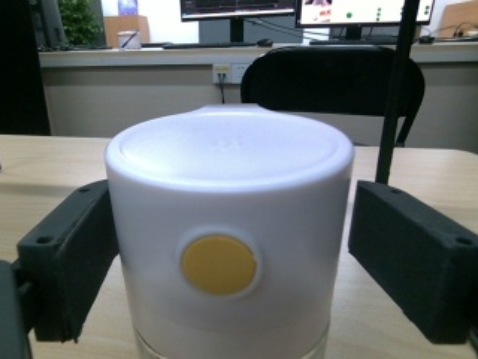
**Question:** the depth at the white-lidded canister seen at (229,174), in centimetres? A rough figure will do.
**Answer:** 6 centimetres

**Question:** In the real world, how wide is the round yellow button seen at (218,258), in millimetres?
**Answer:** 12 millimetres

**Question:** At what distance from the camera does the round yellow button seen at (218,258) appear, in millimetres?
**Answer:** 52 millimetres

